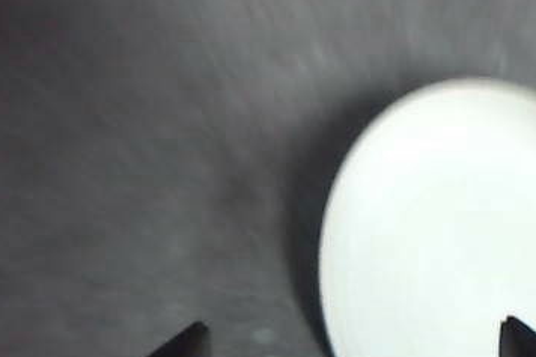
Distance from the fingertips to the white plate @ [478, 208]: 25.9 centimetres.
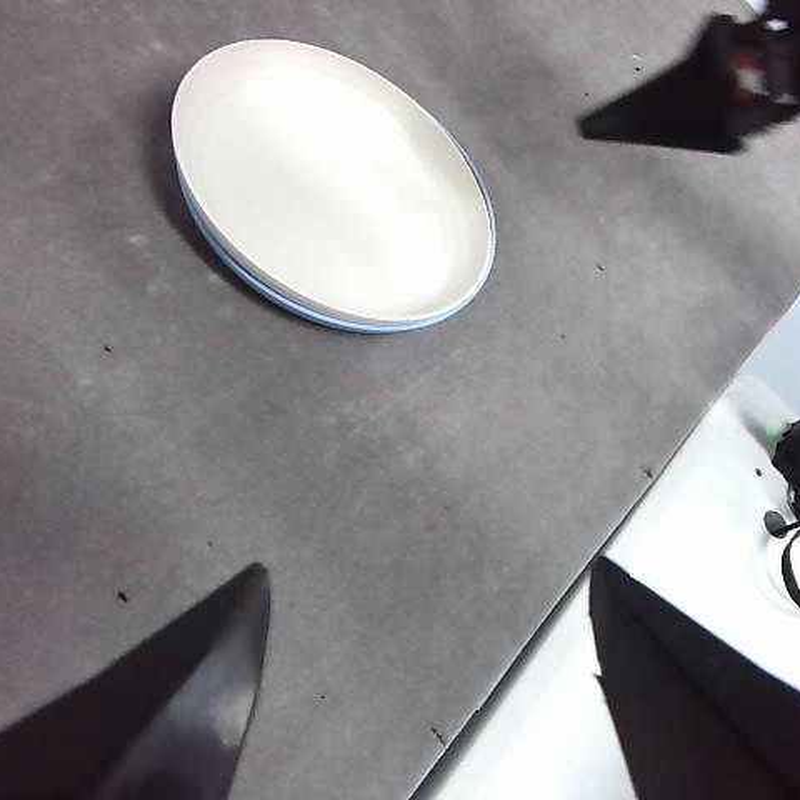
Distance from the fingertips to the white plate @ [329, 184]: 40.3 centimetres.
